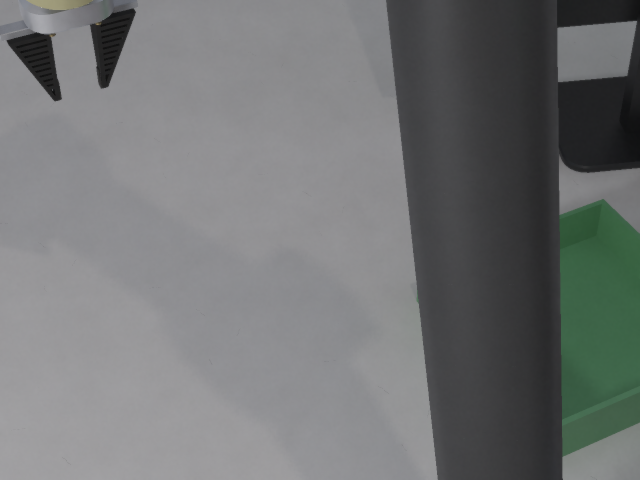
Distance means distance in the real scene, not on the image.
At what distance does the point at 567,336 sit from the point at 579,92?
0.403 meters

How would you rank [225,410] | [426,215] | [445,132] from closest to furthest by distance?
[445,132] → [426,215] → [225,410]

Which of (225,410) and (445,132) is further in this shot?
(225,410)

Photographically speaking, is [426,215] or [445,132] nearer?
[445,132]

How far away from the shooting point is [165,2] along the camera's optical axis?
160.4 centimetres

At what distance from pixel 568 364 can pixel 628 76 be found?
15.50 inches

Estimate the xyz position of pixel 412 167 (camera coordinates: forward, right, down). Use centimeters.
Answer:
(53.6, 4.4, -3.4)

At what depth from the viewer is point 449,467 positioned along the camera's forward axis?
0.648 metres

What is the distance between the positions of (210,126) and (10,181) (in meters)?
0.246

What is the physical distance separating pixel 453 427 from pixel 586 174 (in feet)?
2.399

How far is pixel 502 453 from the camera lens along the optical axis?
620 millimetres

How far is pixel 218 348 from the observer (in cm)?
111.8

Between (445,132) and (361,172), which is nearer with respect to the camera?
(445,132)

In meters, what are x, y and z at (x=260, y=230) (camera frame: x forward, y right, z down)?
(1.243, -0.065, -0.010)

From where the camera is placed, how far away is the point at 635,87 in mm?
1288

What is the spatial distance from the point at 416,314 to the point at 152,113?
18.38 inches

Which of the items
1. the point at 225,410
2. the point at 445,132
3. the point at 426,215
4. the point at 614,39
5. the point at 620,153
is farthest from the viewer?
the point at 614,39

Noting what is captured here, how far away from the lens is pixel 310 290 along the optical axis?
1173 mm

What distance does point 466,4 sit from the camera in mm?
464

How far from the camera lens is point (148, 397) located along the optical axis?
1.075 metres

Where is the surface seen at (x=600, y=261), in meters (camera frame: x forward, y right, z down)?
(1.185, 0.292, 0.022)

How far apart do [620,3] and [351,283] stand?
16.85 inches

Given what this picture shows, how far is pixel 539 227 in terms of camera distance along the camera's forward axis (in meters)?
0.541
